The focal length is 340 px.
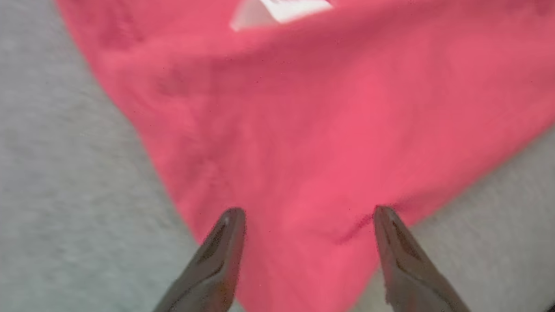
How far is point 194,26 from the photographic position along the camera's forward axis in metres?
0.129

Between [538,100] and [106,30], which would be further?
[538,100]

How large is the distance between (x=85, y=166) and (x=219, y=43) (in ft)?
0.197

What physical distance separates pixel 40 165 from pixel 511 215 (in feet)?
0.621

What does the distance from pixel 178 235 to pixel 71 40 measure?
0.079 metres

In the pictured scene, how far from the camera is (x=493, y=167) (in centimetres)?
14.5

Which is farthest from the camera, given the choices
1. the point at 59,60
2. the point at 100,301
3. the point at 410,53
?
the point at 410,53

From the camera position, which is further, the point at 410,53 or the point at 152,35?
the point at 410,53

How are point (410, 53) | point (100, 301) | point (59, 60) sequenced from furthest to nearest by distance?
point (410, 53), point (59, 60), point (100, 301)

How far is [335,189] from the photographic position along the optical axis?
0.411 feet

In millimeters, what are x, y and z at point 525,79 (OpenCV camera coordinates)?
(126, -40, 161)

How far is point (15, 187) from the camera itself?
0.108 m

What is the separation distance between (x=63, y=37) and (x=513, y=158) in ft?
0.641

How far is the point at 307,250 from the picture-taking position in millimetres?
119

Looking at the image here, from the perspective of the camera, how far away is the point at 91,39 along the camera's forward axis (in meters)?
0.120

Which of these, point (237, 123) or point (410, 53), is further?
point (410, 53)

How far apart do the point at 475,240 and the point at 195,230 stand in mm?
118

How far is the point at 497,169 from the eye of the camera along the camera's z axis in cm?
14.8

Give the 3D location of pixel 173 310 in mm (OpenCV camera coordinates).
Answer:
(-22, 33, 69)

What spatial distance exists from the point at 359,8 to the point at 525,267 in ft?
0.453

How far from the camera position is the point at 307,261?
0.388 ft

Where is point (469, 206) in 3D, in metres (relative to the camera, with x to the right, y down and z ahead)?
(0.085, 0.022, 0.139)

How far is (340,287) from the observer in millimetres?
116
